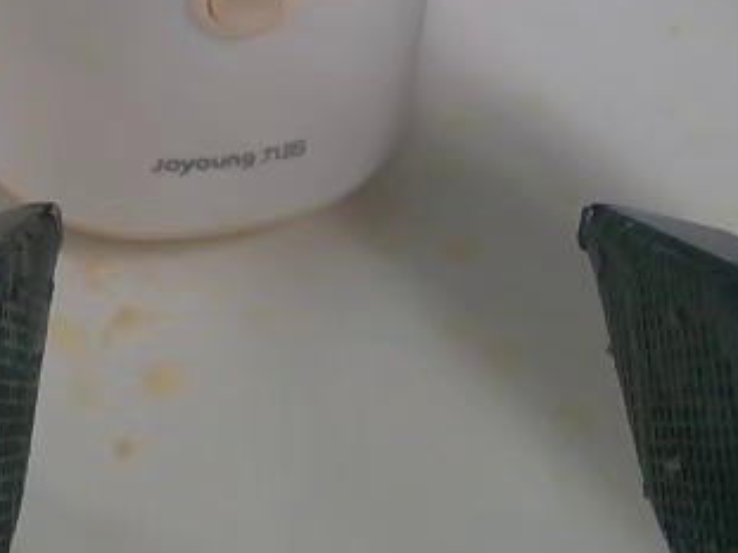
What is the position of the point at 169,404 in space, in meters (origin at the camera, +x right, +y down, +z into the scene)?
(-0.042, 0.027, 0.199)

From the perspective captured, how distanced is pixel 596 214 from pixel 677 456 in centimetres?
2.9

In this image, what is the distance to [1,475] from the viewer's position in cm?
7.9

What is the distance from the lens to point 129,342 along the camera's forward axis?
211 millimetres

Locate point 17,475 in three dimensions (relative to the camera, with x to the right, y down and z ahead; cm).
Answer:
(-3.2, 1.8, 8.5)

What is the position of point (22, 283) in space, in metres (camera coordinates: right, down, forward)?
(-0.034, 0.001, 0.089)

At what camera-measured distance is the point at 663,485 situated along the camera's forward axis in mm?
93

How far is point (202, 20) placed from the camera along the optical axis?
18.8 centimetres

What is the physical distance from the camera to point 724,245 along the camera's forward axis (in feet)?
0.297

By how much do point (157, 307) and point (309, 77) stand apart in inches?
2.55

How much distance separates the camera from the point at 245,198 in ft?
0.747

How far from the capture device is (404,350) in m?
0.218

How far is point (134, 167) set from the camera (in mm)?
217

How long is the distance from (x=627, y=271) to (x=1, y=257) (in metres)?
0.062

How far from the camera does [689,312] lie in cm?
8.6

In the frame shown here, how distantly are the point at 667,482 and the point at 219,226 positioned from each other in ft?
0.514

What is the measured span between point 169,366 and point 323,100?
0.070 meters
